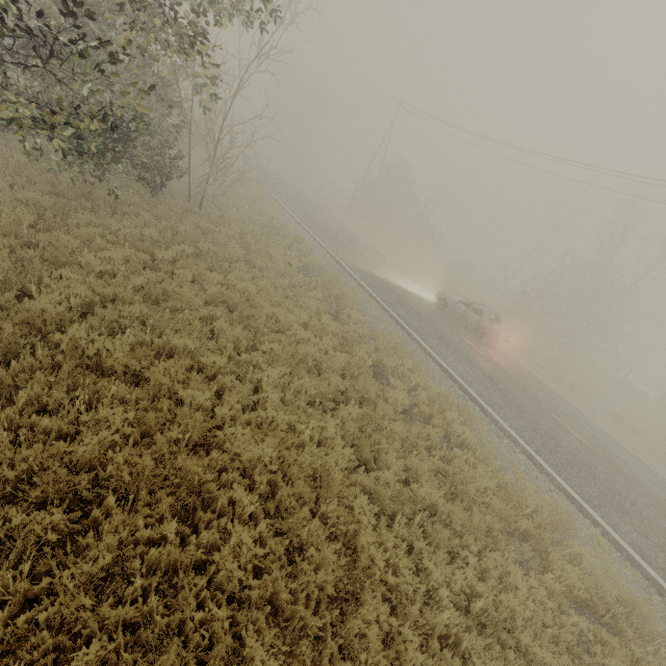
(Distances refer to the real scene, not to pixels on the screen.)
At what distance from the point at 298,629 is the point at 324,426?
3.06 m

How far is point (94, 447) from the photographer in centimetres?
429

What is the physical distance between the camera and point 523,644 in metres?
4.65

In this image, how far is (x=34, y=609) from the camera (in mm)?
3068

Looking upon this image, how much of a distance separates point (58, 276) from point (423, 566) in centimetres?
883

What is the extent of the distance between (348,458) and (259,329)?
4.17 metres

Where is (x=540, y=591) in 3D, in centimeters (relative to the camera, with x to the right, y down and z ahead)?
(325, 404, 521)

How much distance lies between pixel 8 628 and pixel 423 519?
543 centimetres

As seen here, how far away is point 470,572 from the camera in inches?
190

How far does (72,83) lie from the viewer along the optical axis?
5191 mm

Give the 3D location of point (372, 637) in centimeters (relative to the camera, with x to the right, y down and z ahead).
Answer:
(45, 349, 382)

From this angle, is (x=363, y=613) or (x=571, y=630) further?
(x=571, y=630)

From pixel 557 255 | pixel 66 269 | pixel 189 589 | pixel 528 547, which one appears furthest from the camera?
pixel 557 255

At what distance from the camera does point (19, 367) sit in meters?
4.85

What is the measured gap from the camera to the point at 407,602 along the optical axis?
436 cm

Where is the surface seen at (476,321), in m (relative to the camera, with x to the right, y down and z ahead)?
(7.22, -0.60, 16.80)

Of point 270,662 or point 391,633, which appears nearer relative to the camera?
point 270,662

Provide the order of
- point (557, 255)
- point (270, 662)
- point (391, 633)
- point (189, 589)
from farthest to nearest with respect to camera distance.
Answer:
point (557, 255)
point (391, 633)
point (189, 589)
point (270, 662)

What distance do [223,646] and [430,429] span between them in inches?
237

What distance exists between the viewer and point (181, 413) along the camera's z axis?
532 cm

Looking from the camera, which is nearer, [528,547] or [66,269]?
[528,547]

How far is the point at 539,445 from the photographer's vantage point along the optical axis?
32.4 ft
